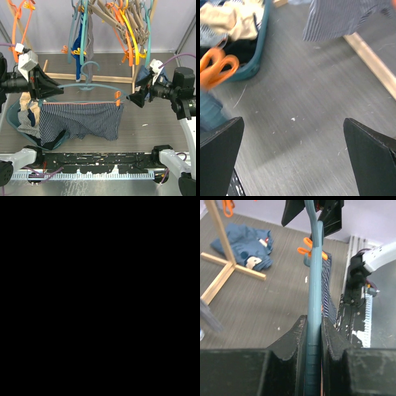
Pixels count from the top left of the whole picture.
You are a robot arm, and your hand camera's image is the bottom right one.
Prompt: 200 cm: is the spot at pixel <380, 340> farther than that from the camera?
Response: No.

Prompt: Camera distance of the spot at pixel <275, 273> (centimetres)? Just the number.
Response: 73.7

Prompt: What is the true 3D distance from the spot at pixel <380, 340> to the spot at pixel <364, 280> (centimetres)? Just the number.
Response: 22.9

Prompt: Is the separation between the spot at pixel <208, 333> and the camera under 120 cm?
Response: Yes.

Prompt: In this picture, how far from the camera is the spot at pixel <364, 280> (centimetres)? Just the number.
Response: 64.2

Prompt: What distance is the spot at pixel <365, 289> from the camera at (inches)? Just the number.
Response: 28.4

